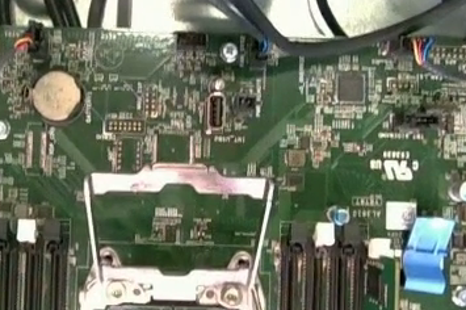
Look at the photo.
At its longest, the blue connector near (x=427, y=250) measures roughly 30 millimetres.
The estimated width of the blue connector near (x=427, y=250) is 16 millimetres.
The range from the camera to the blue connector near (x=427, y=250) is 213 millimetres.
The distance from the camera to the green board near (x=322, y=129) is 219 millimetres.
